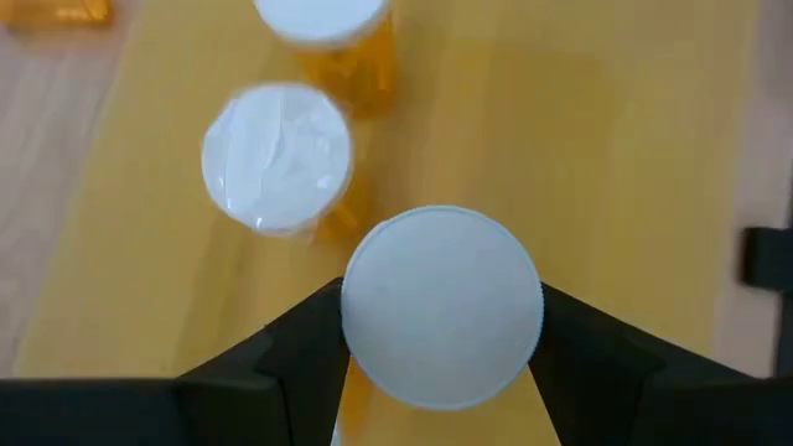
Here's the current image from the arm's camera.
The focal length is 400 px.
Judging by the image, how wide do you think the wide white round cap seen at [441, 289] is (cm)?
about 4.5 cm
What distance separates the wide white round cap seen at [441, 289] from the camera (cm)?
about 8.9 cm
